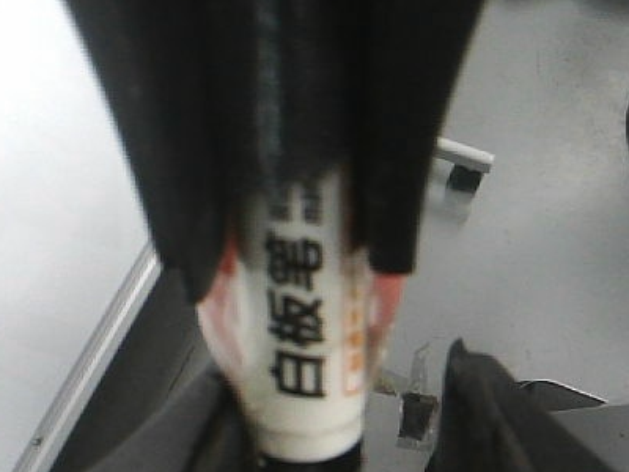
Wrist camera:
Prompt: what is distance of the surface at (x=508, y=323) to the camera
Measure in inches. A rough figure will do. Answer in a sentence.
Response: Seen from the camera, the surface at (x=508, y=323) lies at a depth of 48 in.

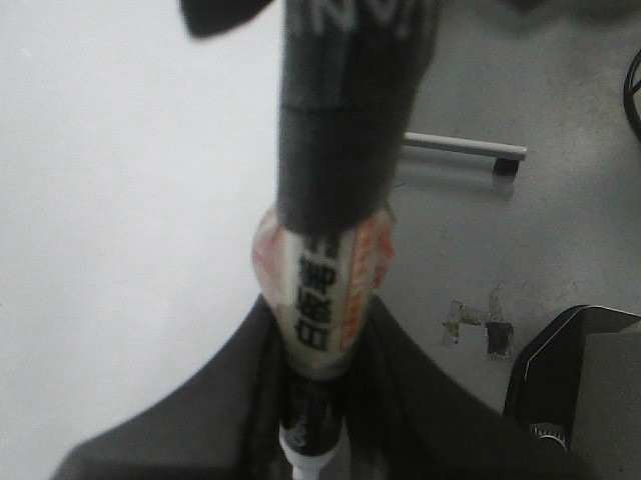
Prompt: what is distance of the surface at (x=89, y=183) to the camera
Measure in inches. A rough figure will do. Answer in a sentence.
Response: Seen from the camera, the surface at (x=89, y=183) lies at a depth of 12 in.

